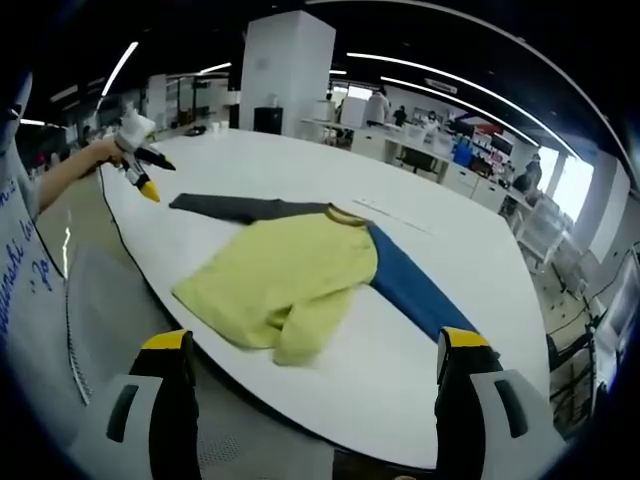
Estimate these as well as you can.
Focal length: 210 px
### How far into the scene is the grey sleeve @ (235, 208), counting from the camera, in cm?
around 53 cm

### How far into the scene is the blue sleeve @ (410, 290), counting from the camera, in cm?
around 38 cm

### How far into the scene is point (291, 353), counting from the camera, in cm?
around 26 cm

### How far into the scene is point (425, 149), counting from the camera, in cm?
around 204 cm

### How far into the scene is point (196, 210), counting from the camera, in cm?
around 50 cm

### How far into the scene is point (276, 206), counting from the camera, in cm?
around 56 cm

